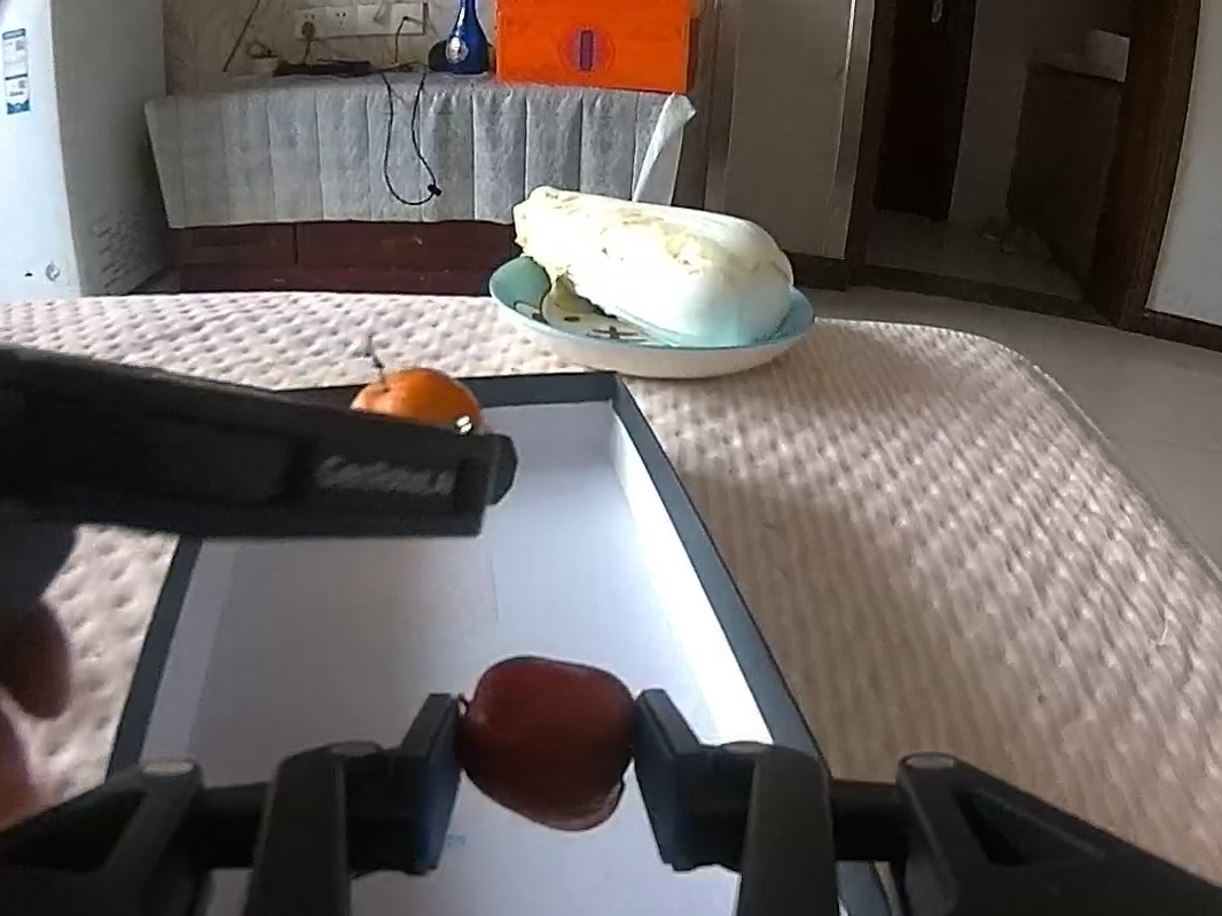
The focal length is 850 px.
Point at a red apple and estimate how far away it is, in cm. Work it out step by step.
Position in the image: (543, 733)
Endpoints: (524, 815), (567, 663)
Size in pixels = sqrt((567 - 524)^2 + (815 - 663)^2) = 158 px
Physical size ≈ 2.5 cm
Distance = focal length * physical size / size in pixels = 850 * 2.5 / 158 = 13.4 cm
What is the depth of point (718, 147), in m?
1.989
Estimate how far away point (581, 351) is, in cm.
46.6
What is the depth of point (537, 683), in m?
0.128
